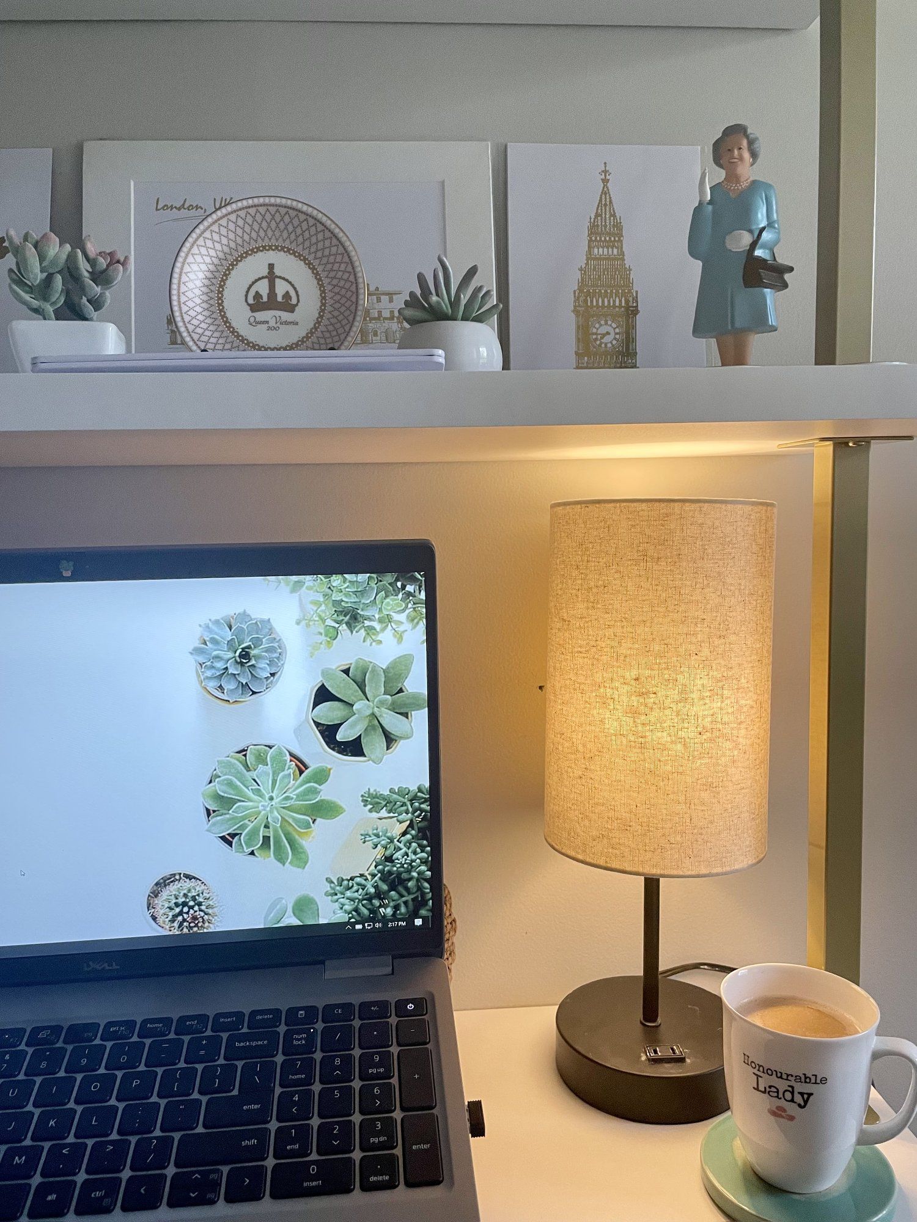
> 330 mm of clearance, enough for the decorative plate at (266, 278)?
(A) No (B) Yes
B
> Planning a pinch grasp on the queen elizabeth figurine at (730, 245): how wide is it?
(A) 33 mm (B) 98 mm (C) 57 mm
C
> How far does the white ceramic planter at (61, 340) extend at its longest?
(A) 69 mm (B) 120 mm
A
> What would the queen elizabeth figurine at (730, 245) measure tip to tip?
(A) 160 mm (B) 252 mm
A
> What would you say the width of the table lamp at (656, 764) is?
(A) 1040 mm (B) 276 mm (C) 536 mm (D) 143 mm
D
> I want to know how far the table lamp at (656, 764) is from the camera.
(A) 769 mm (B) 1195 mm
A
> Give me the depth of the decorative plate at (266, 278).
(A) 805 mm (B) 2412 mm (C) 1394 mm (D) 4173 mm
A
